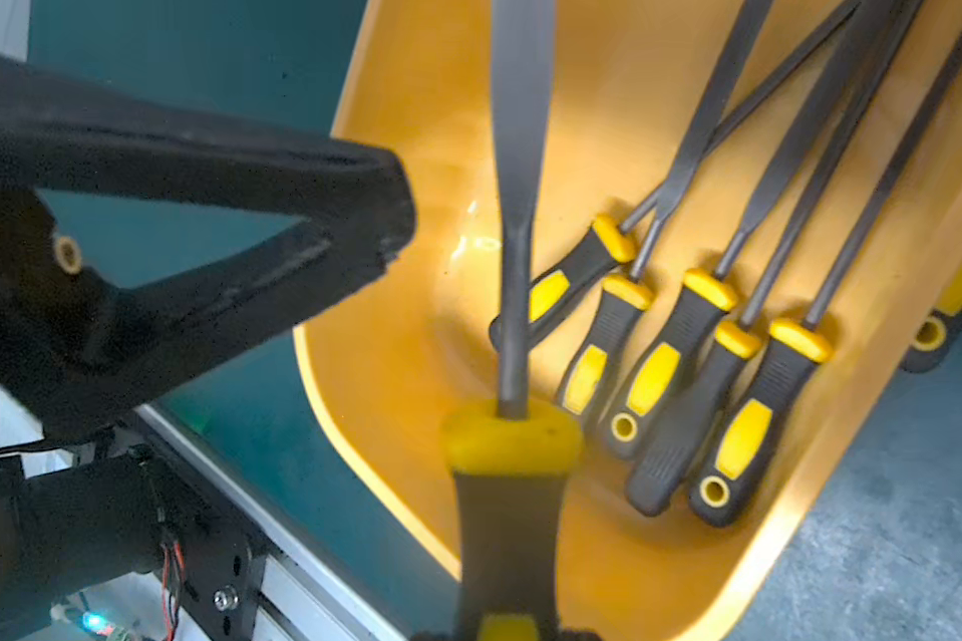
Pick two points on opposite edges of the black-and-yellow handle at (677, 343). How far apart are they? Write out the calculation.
Actual span ~ 6.4 cm
Opposite edges: (613, 453), (717, 278)
Span in the image = sqrt((717 - 613)**2 + (453 - 278)**2) = 204 px
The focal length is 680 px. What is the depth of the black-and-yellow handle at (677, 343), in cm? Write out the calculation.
Depth = focal length * actual span / span in the image = 680 * 6.4 / 204 = 21.3 cm
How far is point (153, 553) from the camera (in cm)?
38.7
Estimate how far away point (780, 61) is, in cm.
19.7
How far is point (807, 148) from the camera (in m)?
0.19
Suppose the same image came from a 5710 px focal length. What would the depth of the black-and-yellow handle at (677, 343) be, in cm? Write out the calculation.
Depth = focal length * actual span / span in the image = 5710 * 6.4 / 204 = 179.1 cm
